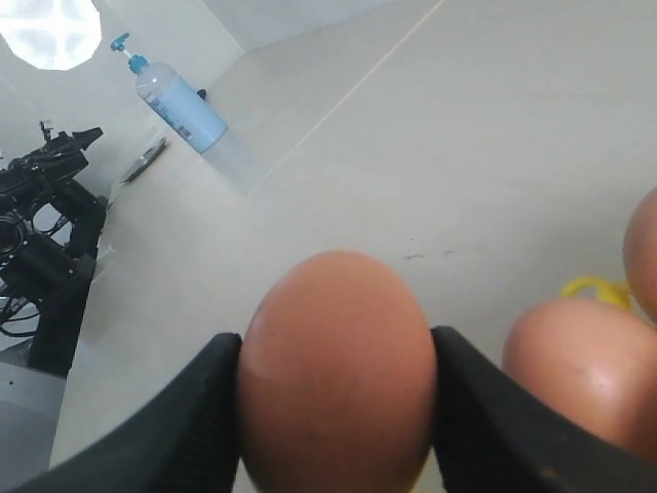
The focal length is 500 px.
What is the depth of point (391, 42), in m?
0.691
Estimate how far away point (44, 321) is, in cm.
93.5
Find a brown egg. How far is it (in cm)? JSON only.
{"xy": [339, 372], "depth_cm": 8.7}
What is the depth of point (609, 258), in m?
0.225
